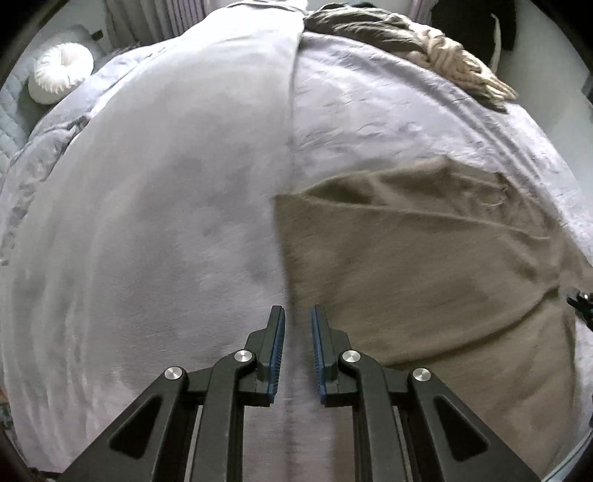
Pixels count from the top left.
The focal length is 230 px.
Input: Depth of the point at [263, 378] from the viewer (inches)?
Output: Looks like 2.8 in.
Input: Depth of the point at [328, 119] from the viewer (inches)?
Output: Looks like 9.9 in.
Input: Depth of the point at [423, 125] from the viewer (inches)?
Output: Looks like 9.8 in.
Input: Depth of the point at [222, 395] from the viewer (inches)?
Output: Looks like 2.3 in.
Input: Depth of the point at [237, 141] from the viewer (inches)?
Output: Looks like 8.2 in.
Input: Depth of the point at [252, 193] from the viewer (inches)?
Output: Looks like 7.6 in.
